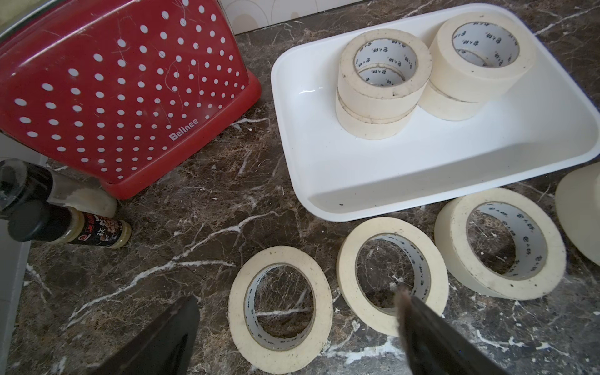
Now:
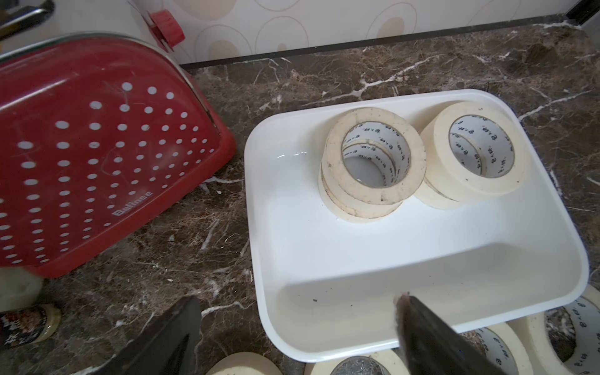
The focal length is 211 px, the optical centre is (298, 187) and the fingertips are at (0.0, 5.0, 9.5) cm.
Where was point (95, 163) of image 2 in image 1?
[161, 73]
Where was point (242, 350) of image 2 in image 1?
[280, 245]
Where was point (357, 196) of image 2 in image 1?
[370, 95]
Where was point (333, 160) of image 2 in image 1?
[347, 71]
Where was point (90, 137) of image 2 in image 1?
[160, 46]
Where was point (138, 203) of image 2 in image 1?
[188, 130]
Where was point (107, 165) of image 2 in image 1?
[169, 78]
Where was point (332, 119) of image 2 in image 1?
[344, 46]
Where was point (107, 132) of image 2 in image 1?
[171, 43]
